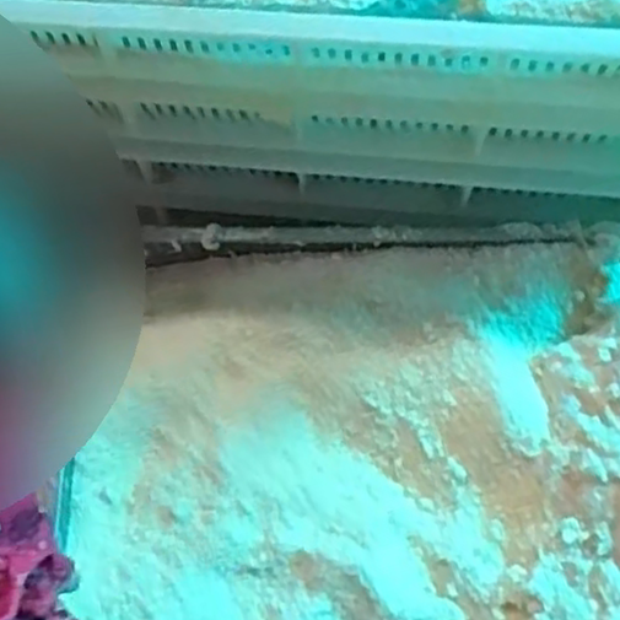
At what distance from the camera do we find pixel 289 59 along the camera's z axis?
44.0cm

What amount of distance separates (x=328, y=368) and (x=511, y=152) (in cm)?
16.2

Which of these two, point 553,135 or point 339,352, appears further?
point 339,352

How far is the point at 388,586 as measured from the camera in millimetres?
467

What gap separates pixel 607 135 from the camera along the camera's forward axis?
474mm

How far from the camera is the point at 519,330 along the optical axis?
516mm

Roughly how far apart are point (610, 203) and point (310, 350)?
7.90 inches

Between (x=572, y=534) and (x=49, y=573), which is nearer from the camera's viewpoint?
(x=49, y=573)

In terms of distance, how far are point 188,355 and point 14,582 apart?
19.7cm

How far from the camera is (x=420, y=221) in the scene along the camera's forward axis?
1.756 ft

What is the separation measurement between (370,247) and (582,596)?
0.21m

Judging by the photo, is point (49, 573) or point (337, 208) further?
point (337, 208)

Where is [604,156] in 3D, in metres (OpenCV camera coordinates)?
(0.161, -0.085, 0.484)

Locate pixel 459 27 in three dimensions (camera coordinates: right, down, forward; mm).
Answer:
(70, -132, 404)

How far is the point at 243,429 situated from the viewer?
506mm

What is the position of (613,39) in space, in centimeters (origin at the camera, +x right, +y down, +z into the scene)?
(13.7, -12.3, 39.4)

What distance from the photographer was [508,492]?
481 mm

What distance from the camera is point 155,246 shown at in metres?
0.53

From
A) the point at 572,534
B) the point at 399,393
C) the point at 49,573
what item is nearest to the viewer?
the point at 49,573

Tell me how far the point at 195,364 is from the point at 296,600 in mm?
136

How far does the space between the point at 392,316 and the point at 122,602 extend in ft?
0.70

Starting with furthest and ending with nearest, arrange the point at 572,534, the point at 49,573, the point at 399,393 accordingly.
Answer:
the point at 399,393, the point at 572,534, the point at 49,573

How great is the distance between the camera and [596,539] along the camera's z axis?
458 mm
